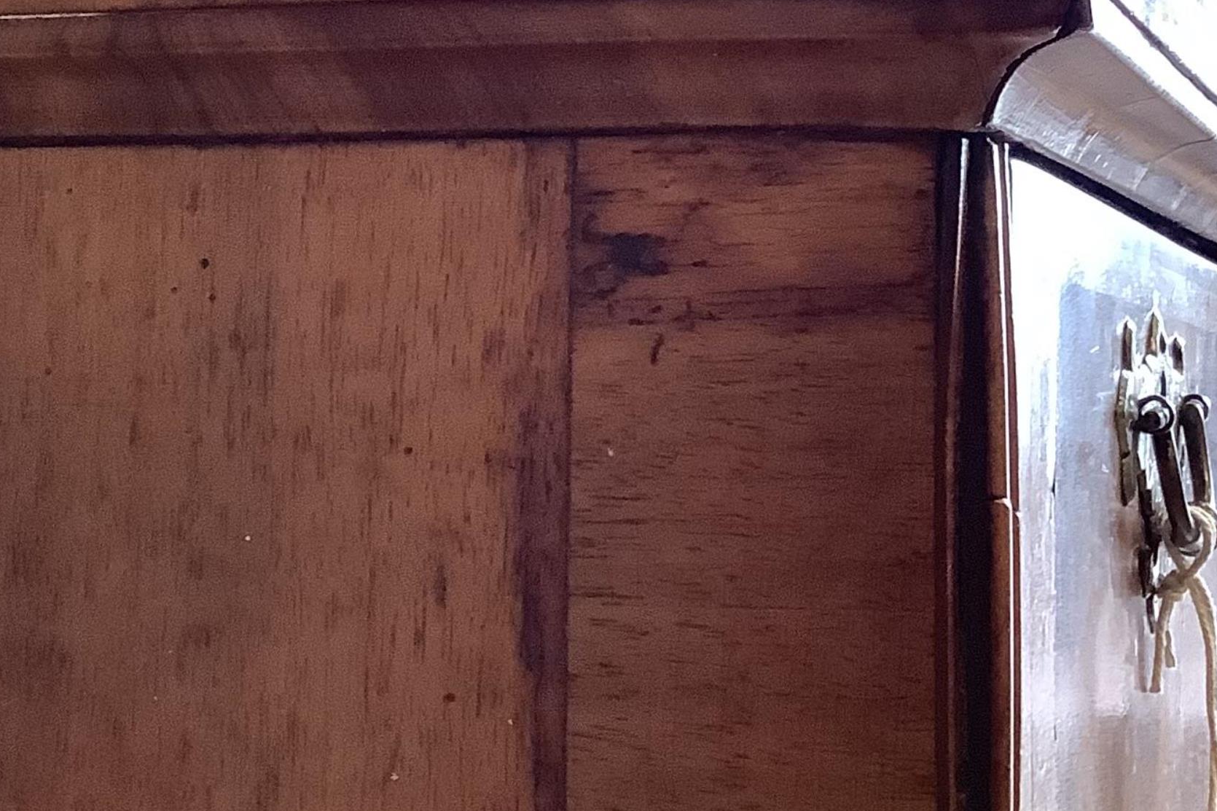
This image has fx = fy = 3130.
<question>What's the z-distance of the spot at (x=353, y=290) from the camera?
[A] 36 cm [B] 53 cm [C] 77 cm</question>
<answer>[B] 53 cm</answer>
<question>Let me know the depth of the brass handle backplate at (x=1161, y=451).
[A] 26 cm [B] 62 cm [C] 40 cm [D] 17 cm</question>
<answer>[B] 62 cm</answer>
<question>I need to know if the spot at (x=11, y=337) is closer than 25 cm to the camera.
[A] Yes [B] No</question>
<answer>[B] No</answer>
